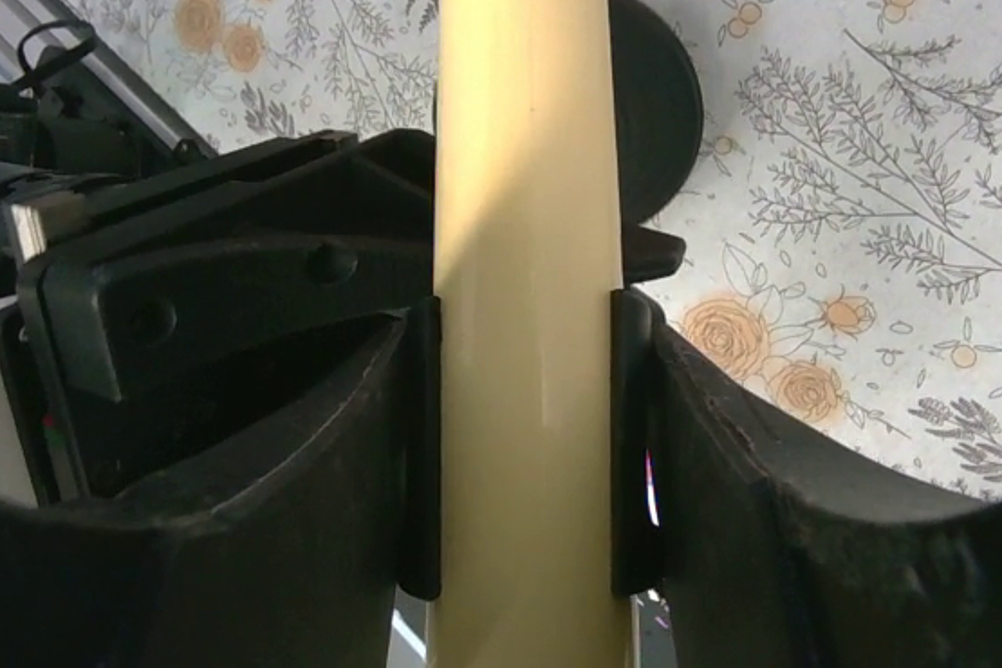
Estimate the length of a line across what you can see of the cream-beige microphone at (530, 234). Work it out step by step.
True size ≈ 3.0 cm
Edge pixels: (436, 234), (618, 234)
Size in pixels = 618 − 436 = 182 px
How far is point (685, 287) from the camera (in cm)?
35.9
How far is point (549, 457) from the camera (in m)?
0.11
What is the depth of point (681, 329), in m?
0.36
